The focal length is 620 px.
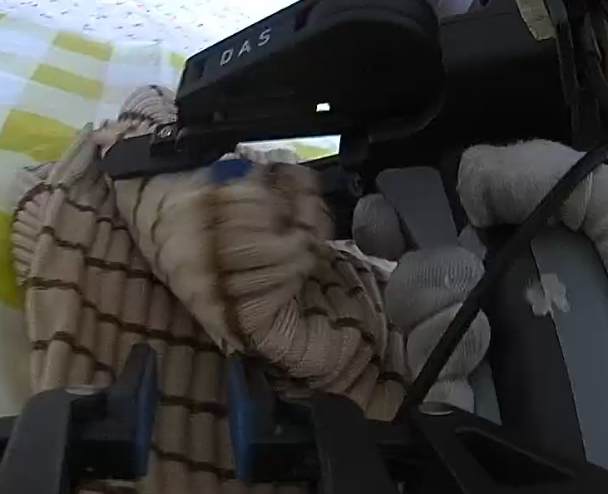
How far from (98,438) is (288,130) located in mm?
132

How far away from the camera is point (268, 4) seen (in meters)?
1.01

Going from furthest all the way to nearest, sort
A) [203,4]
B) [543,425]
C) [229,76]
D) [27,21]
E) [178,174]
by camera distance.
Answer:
[203,4] > [27,21] > [178,174] > [229,76] > [543,425]

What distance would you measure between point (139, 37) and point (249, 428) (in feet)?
1.94

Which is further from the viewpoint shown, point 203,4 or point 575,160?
point 203,4

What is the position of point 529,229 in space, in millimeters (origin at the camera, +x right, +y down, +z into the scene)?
(58, -4, 152)

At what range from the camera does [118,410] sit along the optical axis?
0.10 meters

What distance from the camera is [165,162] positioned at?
0.723 ft

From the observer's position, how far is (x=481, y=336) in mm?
155

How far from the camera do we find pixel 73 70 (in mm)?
469

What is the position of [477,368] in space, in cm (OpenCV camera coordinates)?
(4.6, 3.2, 15.7)

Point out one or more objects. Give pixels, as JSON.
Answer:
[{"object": "ribbed beige sweater", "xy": [155, 296]}]

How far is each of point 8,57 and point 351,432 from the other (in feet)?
1.48

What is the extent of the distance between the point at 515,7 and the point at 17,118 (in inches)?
12.23

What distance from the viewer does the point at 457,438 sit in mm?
88

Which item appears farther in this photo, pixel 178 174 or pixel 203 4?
pixel 203 4

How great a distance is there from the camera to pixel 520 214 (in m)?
0.16

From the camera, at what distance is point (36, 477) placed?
7.0 cm
